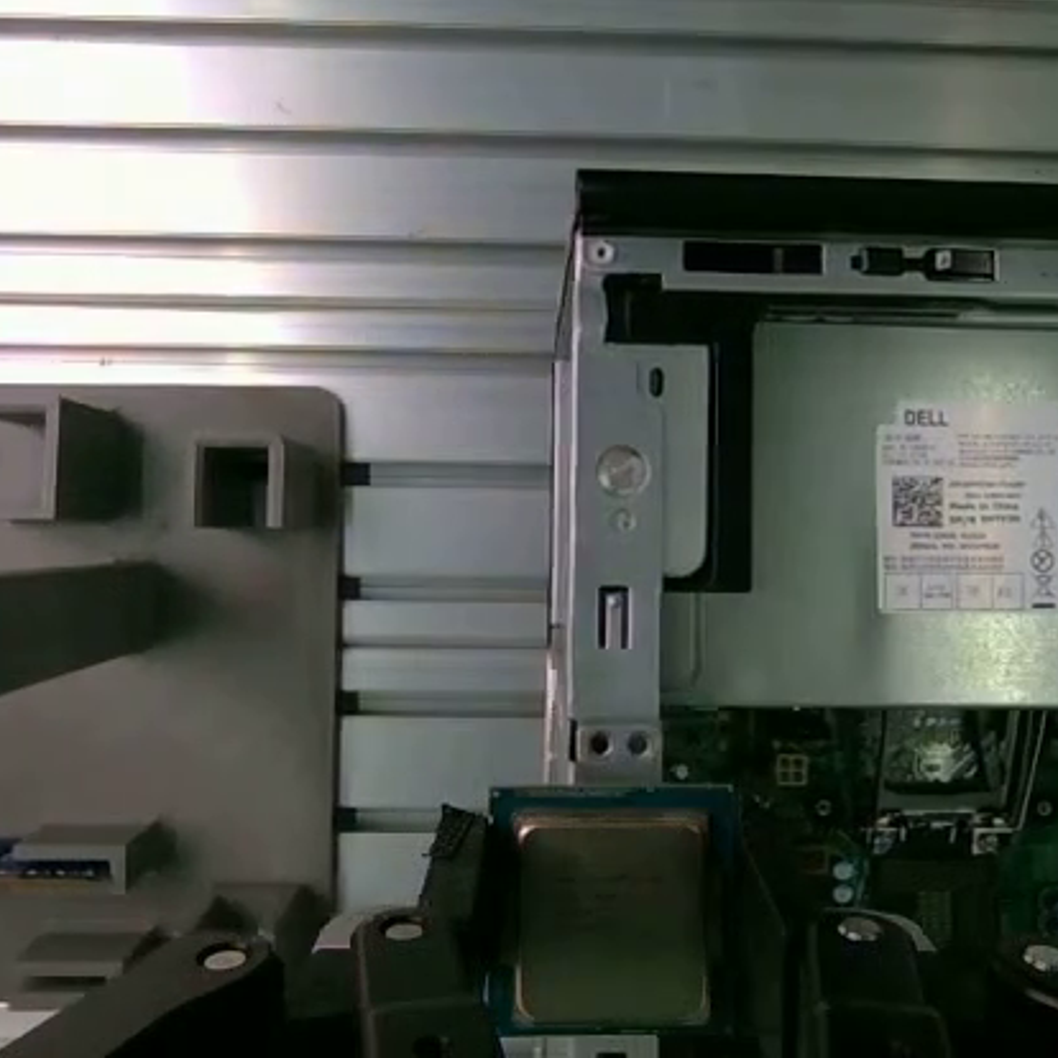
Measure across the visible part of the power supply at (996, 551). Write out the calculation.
Physical span ≈ 7.7 cm
Endpoints: (996, 320), (996, 704)
Apparent span = 704 − 320 = 384 px
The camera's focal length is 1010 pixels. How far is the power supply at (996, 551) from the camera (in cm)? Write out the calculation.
Distance = focal length × physical span ÷ apparent span = 1010 × 7.7 ÷ 384 = 20.3 cm
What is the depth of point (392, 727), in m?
0.350
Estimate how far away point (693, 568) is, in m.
0.187
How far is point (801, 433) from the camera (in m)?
0.201
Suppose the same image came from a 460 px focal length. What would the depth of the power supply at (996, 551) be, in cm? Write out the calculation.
Distance = focal length × physical span ÷ apparent span = 460 × 7.7 ÷ 384 = 9.2 cm
